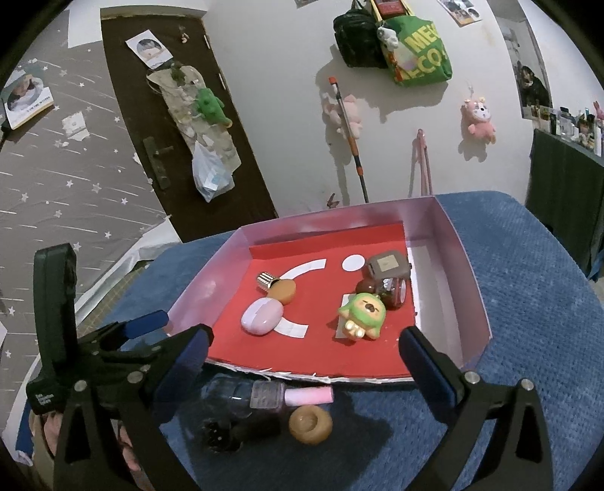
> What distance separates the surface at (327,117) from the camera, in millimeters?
approx. 1129 mm
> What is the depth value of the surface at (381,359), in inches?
approx. 7.5 in
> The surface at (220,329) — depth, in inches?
approx. 11.4 in
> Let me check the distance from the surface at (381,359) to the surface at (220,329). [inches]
approx. 8.2 in
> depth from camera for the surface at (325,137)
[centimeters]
approx. 121.8 cm
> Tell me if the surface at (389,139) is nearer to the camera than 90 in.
yes
